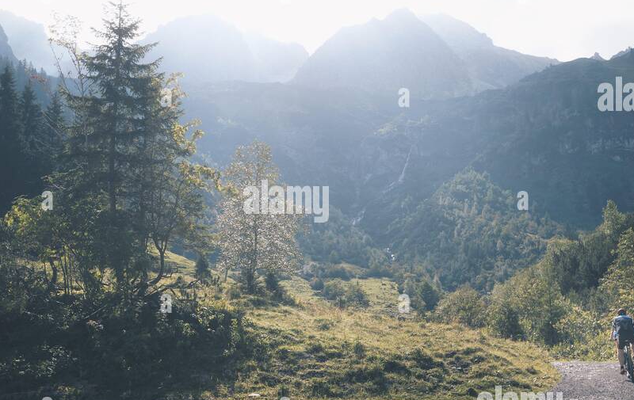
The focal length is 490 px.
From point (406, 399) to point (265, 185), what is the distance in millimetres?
30102

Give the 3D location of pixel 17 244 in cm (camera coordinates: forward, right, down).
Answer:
(2300, -1462, 216)

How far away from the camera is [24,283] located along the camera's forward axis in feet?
75.0

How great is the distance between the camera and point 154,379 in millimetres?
20027

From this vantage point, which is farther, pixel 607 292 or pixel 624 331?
pixel 607 292

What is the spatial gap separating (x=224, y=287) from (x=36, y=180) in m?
22.5

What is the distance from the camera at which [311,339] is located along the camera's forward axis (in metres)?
26.4

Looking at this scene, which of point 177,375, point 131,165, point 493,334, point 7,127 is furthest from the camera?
point 7,127

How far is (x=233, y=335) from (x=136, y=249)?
6.50 metres

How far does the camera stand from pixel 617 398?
17.3 m

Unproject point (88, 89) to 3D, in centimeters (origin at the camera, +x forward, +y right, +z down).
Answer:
(2822, -1327, -632)

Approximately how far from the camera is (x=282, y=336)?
26077mm

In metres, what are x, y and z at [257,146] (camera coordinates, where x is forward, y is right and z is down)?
(48.51, -5.92, -5.19)

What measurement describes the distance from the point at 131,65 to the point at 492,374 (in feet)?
80.6

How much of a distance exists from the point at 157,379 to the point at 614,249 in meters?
79.1

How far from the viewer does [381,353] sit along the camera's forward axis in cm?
2461

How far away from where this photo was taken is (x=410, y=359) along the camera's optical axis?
953 inches

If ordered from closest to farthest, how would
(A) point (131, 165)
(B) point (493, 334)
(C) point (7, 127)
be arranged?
(A) point (131, 165), (B) point (493, 334), (C) point (7, 127)

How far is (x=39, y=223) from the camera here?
22.9m

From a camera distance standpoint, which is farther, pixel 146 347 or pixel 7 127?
pixel 7 127

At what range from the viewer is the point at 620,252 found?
227 feet

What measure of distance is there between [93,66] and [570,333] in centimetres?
4534
